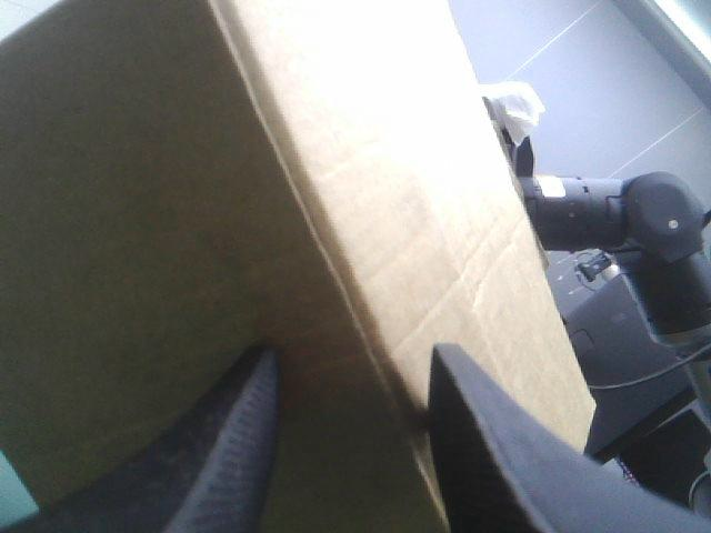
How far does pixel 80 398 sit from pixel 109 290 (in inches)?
1.22

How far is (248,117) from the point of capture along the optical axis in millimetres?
104

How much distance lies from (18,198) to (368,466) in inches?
3.79

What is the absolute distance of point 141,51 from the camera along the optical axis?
0.105m

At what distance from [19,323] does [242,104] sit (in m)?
0.079

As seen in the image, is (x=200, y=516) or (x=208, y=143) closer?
(x=200, y=516)

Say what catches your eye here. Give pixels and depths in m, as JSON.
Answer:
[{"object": "board", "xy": [168, 222], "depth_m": 0.114}]

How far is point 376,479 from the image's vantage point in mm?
119

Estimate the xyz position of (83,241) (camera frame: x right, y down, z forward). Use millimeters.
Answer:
(-58, 0, 121)

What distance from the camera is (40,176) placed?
11.9 cm

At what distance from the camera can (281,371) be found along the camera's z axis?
0.384ft

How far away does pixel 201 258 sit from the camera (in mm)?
115

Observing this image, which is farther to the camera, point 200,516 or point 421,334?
point 421,334

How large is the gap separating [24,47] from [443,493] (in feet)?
0.398

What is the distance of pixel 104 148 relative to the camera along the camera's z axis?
0.371ft

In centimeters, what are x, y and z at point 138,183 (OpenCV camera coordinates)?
(-4.4, -1.1, 11.4)

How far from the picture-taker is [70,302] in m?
0.126
